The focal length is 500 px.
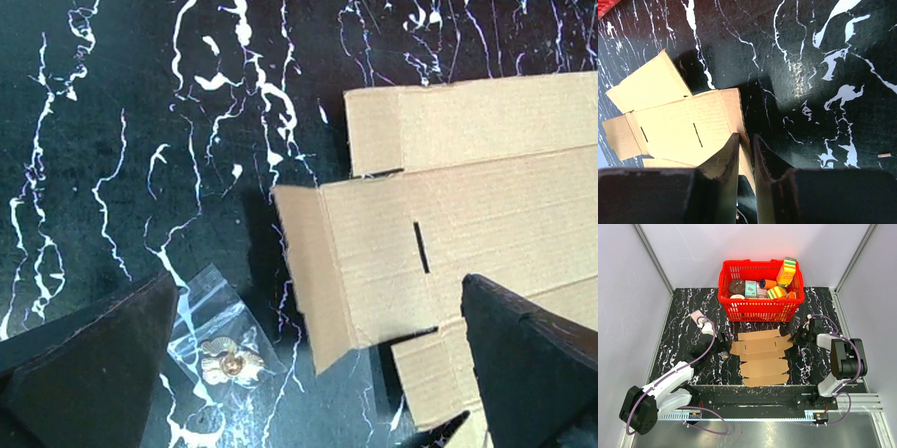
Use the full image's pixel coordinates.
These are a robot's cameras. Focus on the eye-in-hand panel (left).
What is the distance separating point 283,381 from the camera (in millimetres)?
248

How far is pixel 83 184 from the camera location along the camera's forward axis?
0.757 feet

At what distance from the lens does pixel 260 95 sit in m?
0.265

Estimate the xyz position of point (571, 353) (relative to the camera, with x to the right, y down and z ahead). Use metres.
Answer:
(0.048, 0.023, 0.085)

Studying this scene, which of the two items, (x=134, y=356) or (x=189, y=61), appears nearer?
(x=134, y=356)

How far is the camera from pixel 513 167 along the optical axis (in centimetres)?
30.9

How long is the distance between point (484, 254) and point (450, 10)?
16.0 centimetres

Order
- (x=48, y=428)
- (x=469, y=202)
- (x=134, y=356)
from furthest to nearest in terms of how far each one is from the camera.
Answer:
(x=469, y=202)
(x=134, y=356)
(x=48, y=428)

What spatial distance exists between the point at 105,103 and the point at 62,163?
0.114 ft

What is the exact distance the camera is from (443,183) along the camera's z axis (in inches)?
11.49

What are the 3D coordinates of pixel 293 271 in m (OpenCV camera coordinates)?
(-0.002, 0.023, 0.246)

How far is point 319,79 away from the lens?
27.8cm

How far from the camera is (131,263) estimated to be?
232 millimetres

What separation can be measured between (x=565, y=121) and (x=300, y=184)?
0.632ft

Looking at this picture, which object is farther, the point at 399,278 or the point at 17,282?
the point at 399,278

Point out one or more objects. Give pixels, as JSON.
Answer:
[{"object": "small clear plastic bag", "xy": [222, 350]}]

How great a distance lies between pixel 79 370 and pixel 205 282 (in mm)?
144

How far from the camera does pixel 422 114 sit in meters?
0.283
